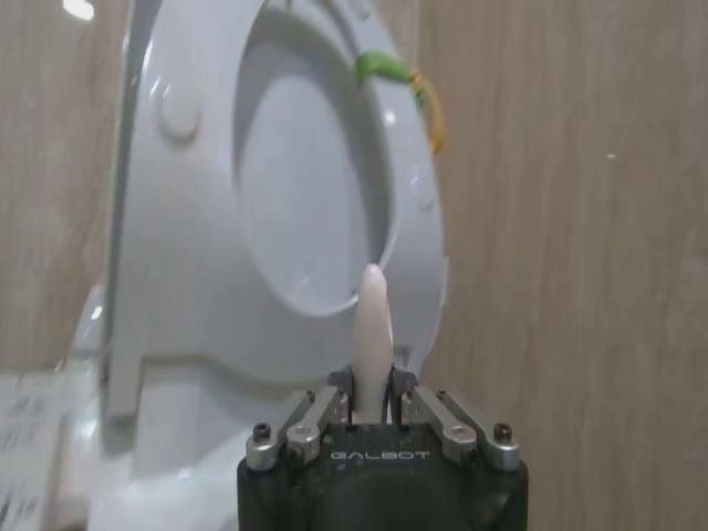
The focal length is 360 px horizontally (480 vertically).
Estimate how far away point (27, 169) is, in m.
0.531
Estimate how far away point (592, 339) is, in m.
0.610
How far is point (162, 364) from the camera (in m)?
0.326
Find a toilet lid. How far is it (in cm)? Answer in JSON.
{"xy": [273, 177], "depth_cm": 44.8}
